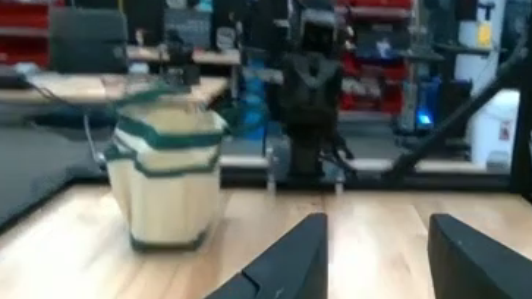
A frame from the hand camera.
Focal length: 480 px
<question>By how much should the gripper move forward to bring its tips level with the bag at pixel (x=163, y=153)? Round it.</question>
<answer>14 inches</answer>
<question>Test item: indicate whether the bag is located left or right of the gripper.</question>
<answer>left</answer>
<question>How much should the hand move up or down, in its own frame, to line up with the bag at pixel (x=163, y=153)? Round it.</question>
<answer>4 inches down</answer>
